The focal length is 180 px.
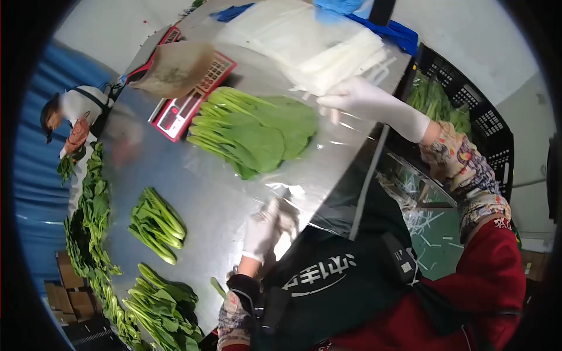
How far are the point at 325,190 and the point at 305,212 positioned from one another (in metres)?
0.066

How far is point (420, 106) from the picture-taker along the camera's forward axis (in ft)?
1.607

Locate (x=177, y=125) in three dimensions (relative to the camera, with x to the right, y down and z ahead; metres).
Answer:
(-0.314, -0.151, 0.434)

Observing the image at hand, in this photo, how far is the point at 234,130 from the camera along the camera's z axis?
1.297 feet

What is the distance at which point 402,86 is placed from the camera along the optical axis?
1.276 ft

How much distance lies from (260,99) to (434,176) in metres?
0.393

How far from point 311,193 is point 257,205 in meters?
0.123

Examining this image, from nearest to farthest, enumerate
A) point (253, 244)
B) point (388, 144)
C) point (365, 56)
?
point (253, 244) < point (365, 56) < point (388, 144)

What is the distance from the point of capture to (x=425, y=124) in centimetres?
18.7

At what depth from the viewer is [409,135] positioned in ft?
0.673

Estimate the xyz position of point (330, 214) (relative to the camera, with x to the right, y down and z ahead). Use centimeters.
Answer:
(9.4, 7.8, 37.1)

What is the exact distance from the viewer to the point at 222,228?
40.7cm

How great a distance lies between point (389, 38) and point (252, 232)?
2.296 ft

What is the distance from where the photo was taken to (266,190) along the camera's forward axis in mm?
396

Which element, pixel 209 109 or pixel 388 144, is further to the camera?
pixel 388 144

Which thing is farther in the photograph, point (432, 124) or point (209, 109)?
point (209, 109)

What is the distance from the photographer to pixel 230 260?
398 mm

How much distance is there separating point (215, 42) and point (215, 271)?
824mm

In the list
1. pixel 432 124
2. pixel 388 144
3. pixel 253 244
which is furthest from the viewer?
pixel 388 144

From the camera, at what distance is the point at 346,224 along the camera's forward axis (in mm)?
346

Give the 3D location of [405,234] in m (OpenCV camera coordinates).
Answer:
(0.284, 0.134, 0.344)

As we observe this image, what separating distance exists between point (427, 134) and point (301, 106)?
26.4cm
